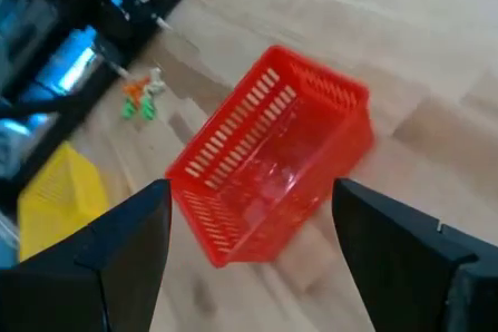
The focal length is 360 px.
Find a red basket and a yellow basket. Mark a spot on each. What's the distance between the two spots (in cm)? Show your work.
Red basket: pixel (284, 138), depth ≈ 32.5 cm
Yellow basket: pixel (64, 198), depth ≈ 52.4 cm
Gap in the image plane ≈ 30.1 cm
Depth gap = 52.4 - 32.5 = 19.9 cm
Total distance = √(gap in the image plane² + depth gap²) = √(30.1² + 19.9²) = 36.1 cm
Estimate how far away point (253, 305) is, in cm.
26.7
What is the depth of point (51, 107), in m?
0.62
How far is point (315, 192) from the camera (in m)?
0.26
